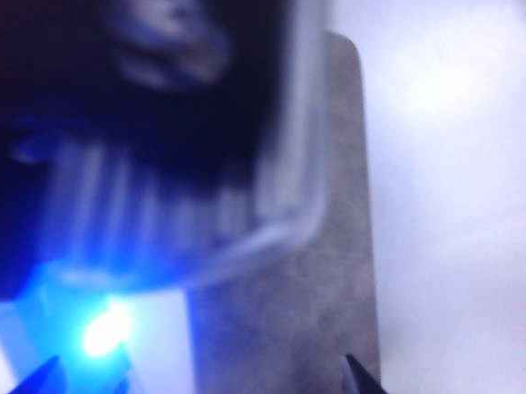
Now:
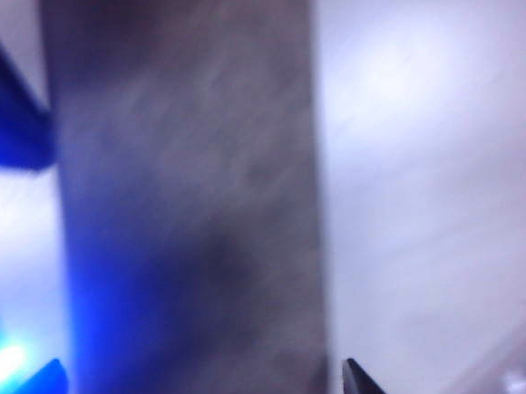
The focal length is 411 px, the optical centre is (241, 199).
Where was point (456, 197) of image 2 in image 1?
[496, 306]
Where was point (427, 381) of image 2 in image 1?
out of view
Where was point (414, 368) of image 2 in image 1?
out of view
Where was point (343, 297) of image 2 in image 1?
[392, 370]
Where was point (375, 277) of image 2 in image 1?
[420, 359]
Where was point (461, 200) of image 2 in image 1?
[500, 309]
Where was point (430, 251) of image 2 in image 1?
[469, 345]
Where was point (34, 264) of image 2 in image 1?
[160, 313]
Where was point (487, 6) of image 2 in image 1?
out of view
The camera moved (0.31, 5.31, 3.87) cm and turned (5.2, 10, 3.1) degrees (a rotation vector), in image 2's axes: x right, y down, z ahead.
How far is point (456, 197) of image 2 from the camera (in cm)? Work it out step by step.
In image 1: (496, 306)
Lens distortion: small
Without the rotation = (496, 306) rotated by (-5.2, -10, -3.1) degrees = (416, 324)
Shift in y = 324 - 197 = 127 px
Pixels from centre = 324 - 199 = 125 px
Depth = (focal length * move down - pixels from centre * move ahead) / shift = (411 * 5.31 - 125 * 3.87) / 127 = (2182.41 - 483.75) / 127 = 1698.66 / 127 = 13.4 cm
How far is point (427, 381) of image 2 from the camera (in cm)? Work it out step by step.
In image 1: out of view, so can't triangulate
Depth: about 14.0 cm
